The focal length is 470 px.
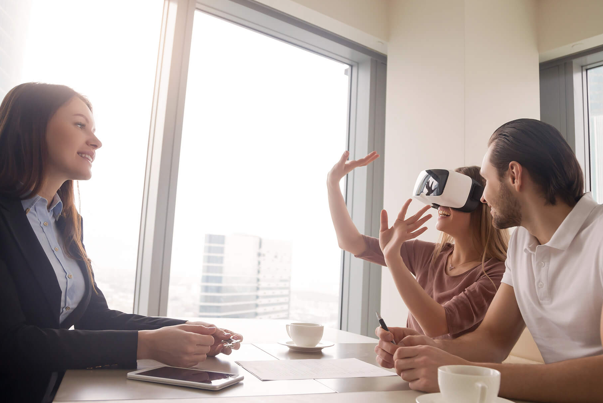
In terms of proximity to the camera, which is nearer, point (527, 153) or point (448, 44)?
point (527, 153)

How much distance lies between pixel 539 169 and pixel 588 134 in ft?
7.93

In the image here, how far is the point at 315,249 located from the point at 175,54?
1449mm

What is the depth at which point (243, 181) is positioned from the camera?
2.77 meters

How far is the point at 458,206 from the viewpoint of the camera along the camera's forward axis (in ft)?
5.59

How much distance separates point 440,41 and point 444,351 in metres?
2.35

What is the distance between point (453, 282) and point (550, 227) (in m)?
0.56

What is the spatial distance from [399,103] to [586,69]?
1.40 m

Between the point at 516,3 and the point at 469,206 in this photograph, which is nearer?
the point at 469,206

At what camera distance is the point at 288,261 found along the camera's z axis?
295 centimetres

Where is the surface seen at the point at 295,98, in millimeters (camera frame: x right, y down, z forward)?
(-35, -672, 3098)

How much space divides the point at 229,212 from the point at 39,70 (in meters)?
1.15

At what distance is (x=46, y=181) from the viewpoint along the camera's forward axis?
1.37 meters

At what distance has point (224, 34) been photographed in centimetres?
281

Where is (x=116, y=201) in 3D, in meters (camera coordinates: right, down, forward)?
(-0.91, 0.00, 2.35)

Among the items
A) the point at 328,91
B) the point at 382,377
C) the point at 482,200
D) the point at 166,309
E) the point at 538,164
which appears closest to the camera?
the point at 382,377

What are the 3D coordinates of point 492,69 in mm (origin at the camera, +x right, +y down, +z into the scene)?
(1162, -804, 2861)

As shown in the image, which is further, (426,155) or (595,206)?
(426,155)

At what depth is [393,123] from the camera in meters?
3.09

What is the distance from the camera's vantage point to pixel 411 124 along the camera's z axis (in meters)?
2.96

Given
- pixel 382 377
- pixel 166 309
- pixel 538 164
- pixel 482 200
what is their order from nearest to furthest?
pixel 382 377
pixel 538 164
pixel 482 200
pixel 166 309

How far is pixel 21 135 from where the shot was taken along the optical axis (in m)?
1.29

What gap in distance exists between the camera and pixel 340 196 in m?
2.07
